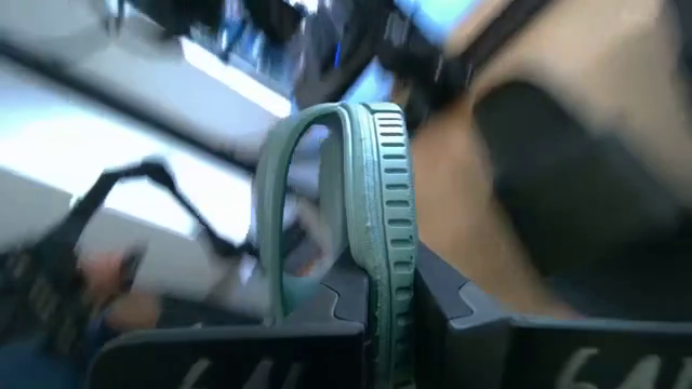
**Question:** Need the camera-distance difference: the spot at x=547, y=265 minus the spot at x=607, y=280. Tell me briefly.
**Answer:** Estimated 3.6 centimetres.

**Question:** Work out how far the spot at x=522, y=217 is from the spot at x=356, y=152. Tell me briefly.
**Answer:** About 23.3 centimetres apart.

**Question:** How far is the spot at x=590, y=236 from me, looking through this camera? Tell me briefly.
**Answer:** I'd say 23.0 centimetres.

